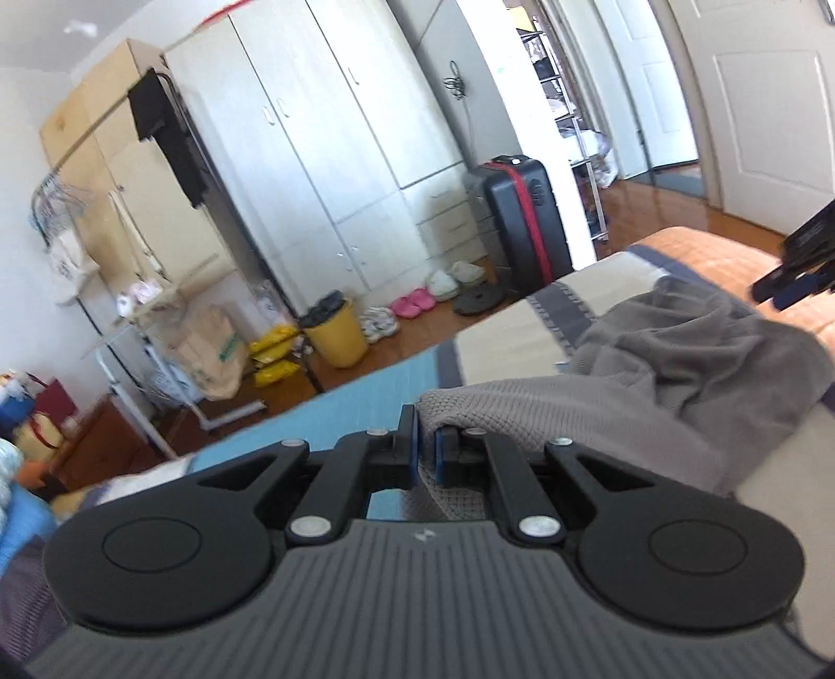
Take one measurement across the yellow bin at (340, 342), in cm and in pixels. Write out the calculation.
True span ≈ 20.0 cm
Edges: (319, 354), (359, 326)
Span in pixels = √((359 - 319)² + (354 - 326)²) = 49 px
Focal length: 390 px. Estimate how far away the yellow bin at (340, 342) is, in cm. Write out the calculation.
Distance from the camera = focal length × true span / span in pixels = 390 × 20.0 / 49 = 159.2 cm
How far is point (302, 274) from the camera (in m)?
1.716
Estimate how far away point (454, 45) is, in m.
1.092
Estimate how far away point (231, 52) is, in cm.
119.2
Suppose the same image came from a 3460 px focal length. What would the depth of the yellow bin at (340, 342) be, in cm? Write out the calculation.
Distance from the camera = focal length × true span / span in pixels = 3460 × 20.0 / 49 = 1412.2 cm
